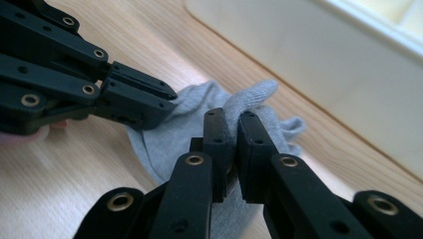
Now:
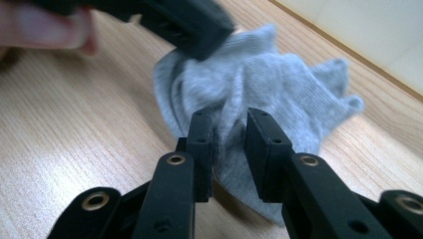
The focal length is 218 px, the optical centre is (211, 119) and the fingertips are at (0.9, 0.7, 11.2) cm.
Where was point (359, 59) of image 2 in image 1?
[308, 100]
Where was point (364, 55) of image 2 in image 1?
[312, 98]
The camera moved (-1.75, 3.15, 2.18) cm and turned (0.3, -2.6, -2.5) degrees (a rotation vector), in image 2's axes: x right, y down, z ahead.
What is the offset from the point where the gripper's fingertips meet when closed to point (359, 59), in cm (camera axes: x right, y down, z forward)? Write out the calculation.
In image 1: (308, 100)
Lens distortion: small
Corrected for the turn = (308, 100) rotated by (-0.3, 2.6, 2.5) degrees = (321, 105)
Shift in y = 105 - 59 = 46 px
Pixels from centre = 105 - 119 = -14 px
Depth = (focal length × move down - pixels from centre × move ahead) / shift = (218 × 3.15 - (-14) × 2.18) / 46 = (686.7 - (-30.52)) / 46 = 717.22 / 46 = 15.6 cm
Right of the camera ≈ 10.8 cm
Down from the camera ≈ -4.4 cm
Offset = (right, down, depth) - fingertips = (10.8, -4.4, 15.6) - (0.9, 0.7, 11.2) = (9.9, -5.1, 4.4) cm
Between the fingers? no
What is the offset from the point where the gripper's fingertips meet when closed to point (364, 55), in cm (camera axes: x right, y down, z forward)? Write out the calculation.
In image 1: (312, 98)
Lens distortion: small
Corrected for the turn = (312, 98) rotated by (-0.3, 2.6, 2.5) degrees = (325, 103)
Shift in y = 103 - 55 = 48 px
Pixels from centre = 103 - 119 = -16 px
Depth = (focal length × move down - pixels from centre × move ahead) / shift = (218 × 3.15 - (-16) × 2.18) / 48 = (686.7 - (-34.88)) / 48 = 721.58 / 48 = 15.0 cm
Right of the camera ≈ 10.7 cm
Down from the camera ≈ -4.5 cm
Offset = (right, down, depth) - fingertips = (10.7, -4.5, 15.0) - (0.9, 0.7, 11.2) = (9.8, -5.2, 3.8) cm
Between the fingers? no
